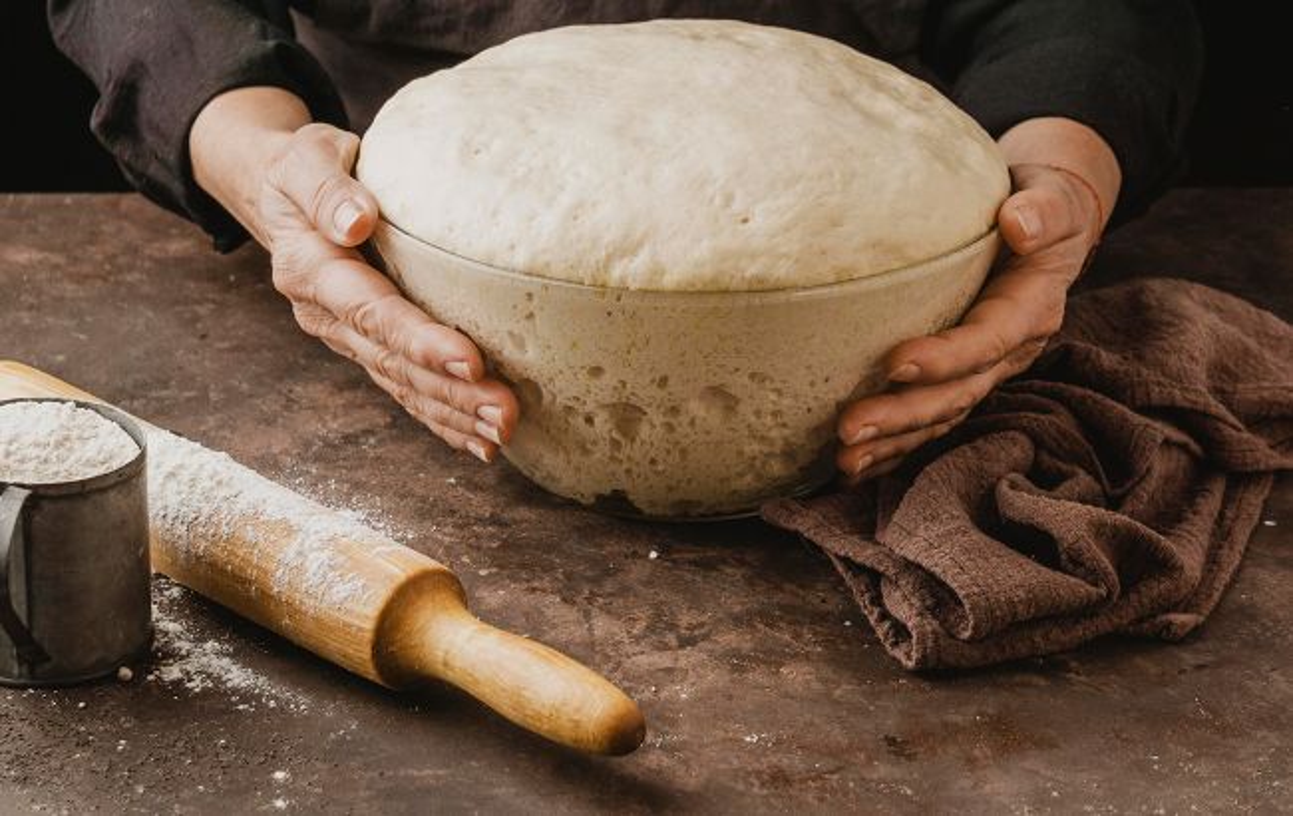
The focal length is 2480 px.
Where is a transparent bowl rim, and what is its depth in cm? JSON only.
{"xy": [703, 291], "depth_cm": 94.0}
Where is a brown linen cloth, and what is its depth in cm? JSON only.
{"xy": [1075, 486], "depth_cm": 102.9}
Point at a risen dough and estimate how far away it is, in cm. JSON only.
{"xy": [681, 158], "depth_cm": 96.4}
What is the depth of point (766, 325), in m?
0.952
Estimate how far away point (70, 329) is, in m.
1.197
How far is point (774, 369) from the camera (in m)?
0.969
